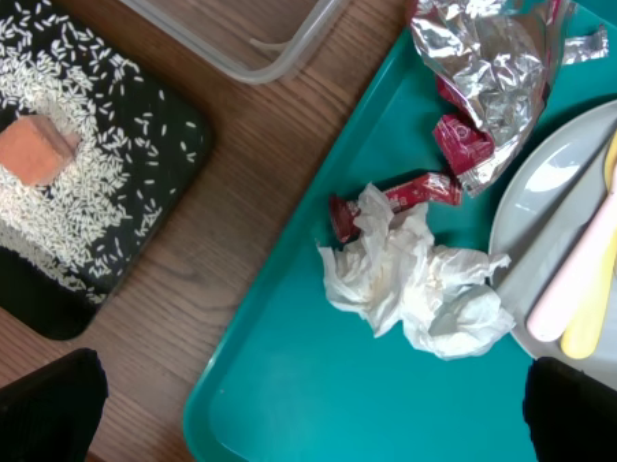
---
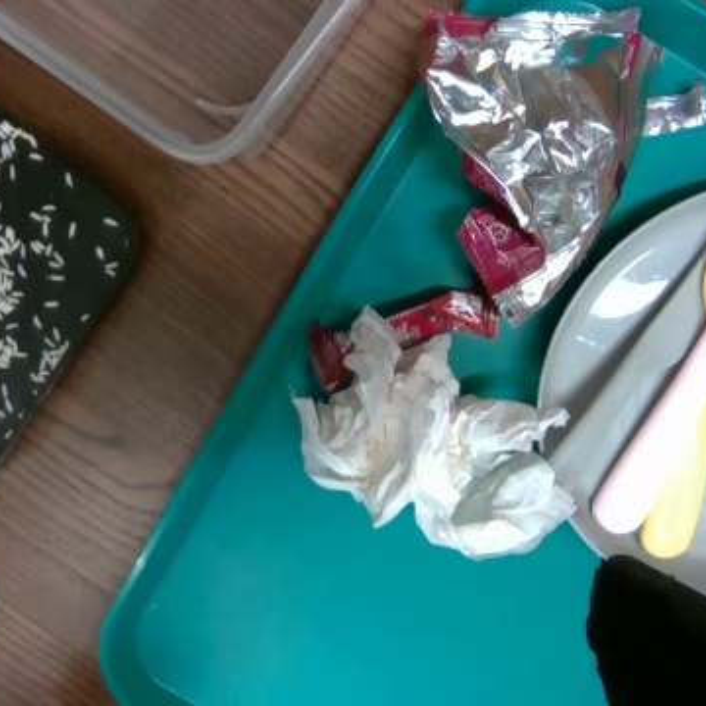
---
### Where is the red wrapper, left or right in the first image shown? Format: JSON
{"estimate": "right"}

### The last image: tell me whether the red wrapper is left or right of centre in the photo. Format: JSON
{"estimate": "right"}

